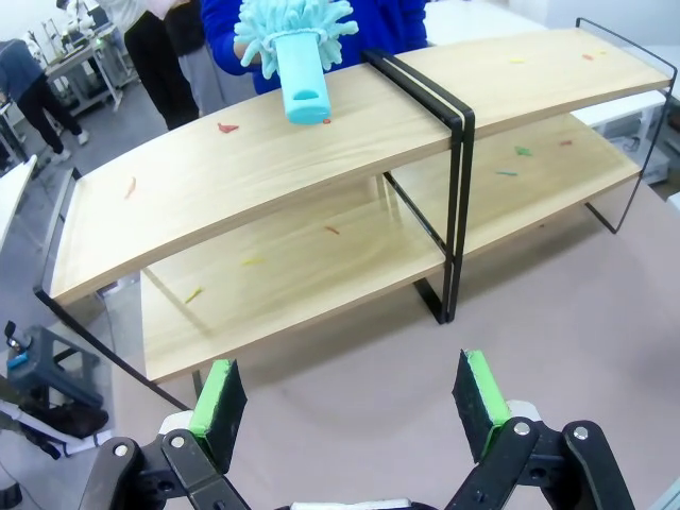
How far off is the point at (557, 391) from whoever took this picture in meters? 0.480
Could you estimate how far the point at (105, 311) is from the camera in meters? 1.710
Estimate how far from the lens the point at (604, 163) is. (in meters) 0.518
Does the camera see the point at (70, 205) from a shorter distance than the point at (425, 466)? Yes
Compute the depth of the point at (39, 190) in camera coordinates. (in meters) 2.705
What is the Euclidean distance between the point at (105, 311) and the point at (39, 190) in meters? 2.038
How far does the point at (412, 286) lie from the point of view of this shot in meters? 0.630
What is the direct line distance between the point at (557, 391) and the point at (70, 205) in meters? 0.686
